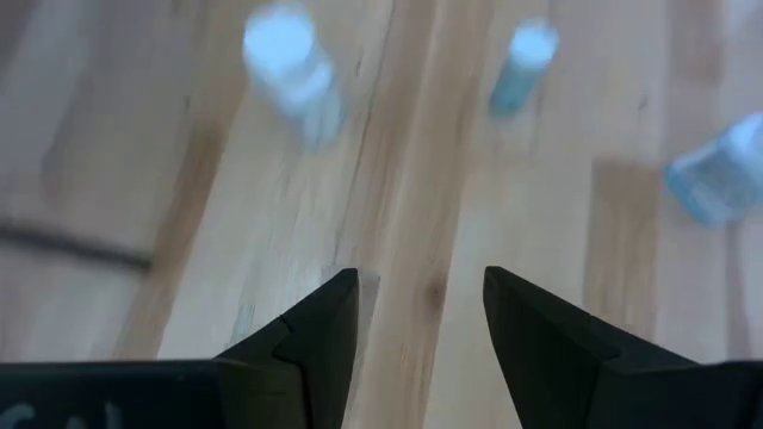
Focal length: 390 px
<question>Give the vertical distance between the gripper's pointing direction and the small bottle at x=290, y=67 in the hand-mounted camera view. Give it in cm.</question>
<answer>Up by 6.1 cm</answer>
<question>I need to line up with the small bottle at x=290, y=67. How far sideways, in cm?</question>
<answer>Left by 6.1 cm</answer>
<question>Is the target, the white bottle at x=713, y=178, left or right of where the fingers are?</question>
<answer>Right</answer>
<question>How far should the end effector advance along its axis to be level with the small bottle at x=290, y=67, in cm?</question>
<answer>12.2 cm</answer>
<question>Distance from the jaw tips to the white bottle at x=713, y=178 along the approach axis, in cm?</question>
<answer>12.8 cm</answer>
